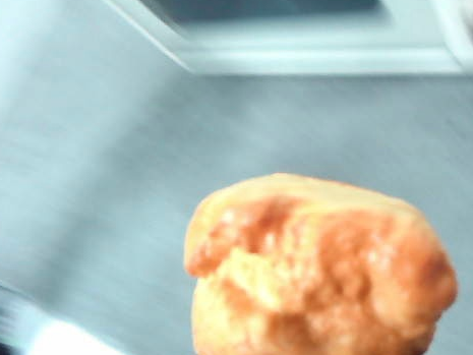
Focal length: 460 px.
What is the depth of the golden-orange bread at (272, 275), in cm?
8.3
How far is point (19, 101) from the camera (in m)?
0.78
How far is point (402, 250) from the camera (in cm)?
7.6
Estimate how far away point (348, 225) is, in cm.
7.9
